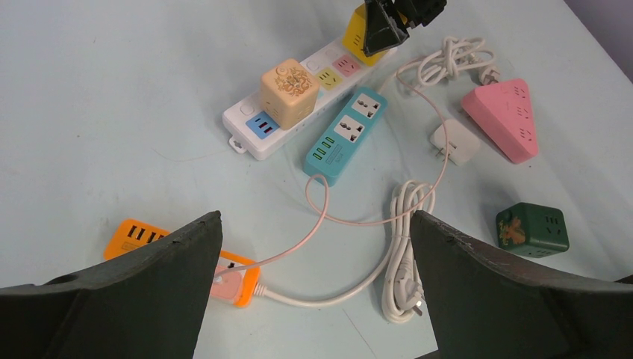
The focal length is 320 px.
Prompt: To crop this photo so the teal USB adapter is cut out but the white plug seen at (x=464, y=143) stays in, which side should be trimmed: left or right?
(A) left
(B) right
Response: (A)

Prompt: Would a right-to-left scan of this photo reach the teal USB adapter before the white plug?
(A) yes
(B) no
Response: (B)

